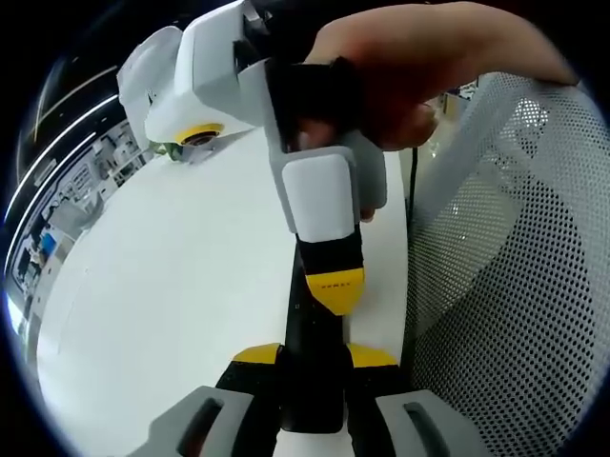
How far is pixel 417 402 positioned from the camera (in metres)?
0.04

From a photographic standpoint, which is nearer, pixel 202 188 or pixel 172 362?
pixel 172 362

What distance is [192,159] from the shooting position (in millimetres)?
425

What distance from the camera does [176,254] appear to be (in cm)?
21.0

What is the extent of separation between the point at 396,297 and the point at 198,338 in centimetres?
16.8

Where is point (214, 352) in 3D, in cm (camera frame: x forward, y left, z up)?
(12.9, 8.0, -8.6)

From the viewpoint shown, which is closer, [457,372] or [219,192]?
[457,372]

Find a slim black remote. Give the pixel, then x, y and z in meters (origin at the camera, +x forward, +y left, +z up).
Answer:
(315, 395), at (0.083, 0.000, -0.079)

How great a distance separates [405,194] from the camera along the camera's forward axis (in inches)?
8.87

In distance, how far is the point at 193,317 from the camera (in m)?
0.15

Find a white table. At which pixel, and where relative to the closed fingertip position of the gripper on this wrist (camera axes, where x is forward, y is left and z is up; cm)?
(172, 286), offset (5.4, 15.6, 0.4)

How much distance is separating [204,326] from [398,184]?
273 millimetres

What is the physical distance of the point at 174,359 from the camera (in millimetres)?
123

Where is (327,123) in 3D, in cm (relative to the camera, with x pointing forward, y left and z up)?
(5.6, -0.4, 3.8)

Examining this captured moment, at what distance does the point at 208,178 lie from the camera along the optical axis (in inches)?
13.42

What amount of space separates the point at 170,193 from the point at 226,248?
0.28m

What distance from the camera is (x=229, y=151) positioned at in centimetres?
42.8

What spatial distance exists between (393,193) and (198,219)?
0.866 feet

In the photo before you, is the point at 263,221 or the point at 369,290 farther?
the point at 263,221
